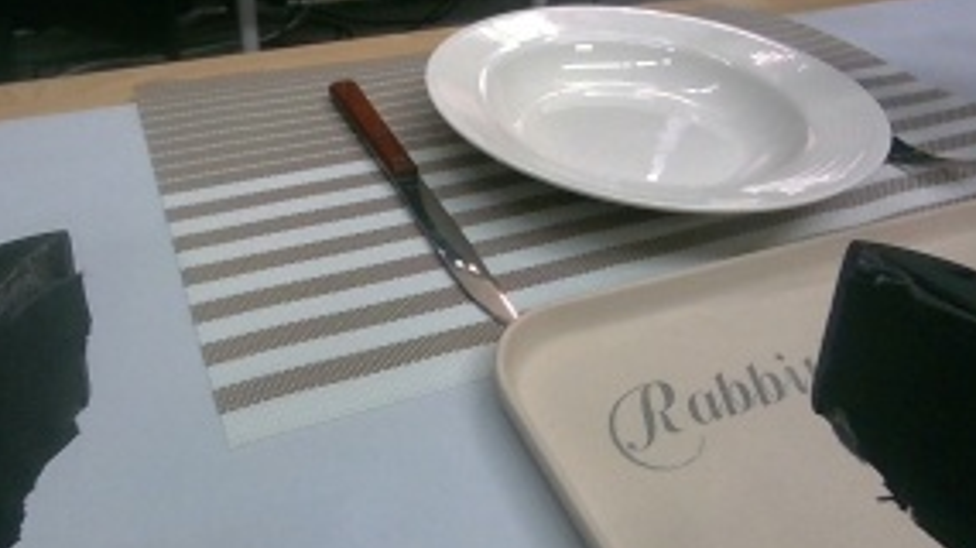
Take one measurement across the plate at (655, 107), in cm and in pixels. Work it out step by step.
Physical size ≈ 20.6 cm
Edges: (426, 71), (885, 148)
Apparent size = √((885 - 426)² + (148 - 71)²) = 465 px
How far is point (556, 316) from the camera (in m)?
0.27
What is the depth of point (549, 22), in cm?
43.3
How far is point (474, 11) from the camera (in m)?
2.21
